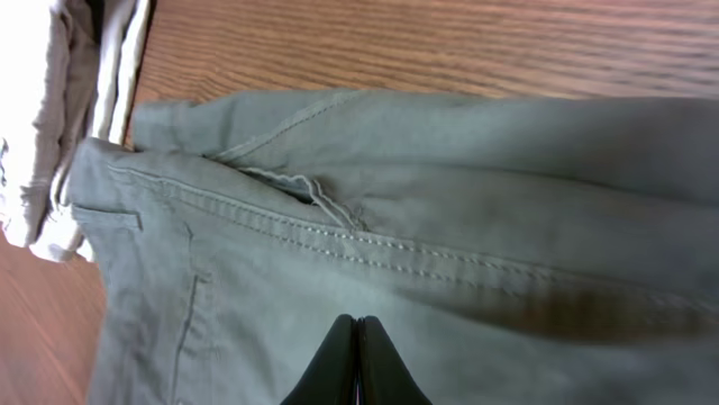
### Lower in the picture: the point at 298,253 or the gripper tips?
the gripper tips

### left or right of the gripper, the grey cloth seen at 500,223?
right

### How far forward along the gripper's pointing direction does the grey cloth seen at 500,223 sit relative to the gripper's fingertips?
about 2.5 cm

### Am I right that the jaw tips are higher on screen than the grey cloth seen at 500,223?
no

